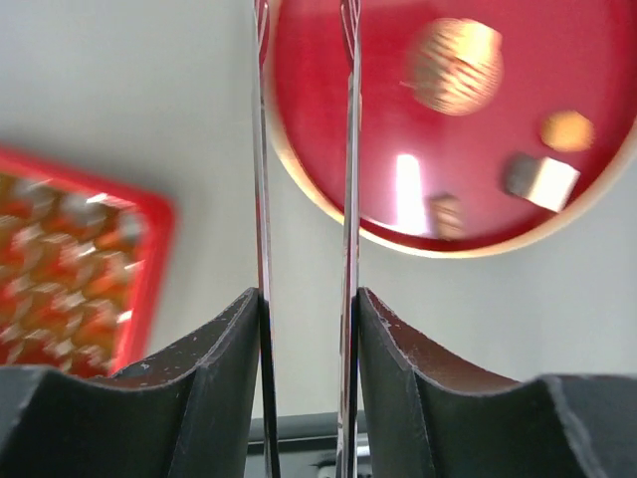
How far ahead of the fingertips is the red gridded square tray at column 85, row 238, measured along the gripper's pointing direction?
0.130 m
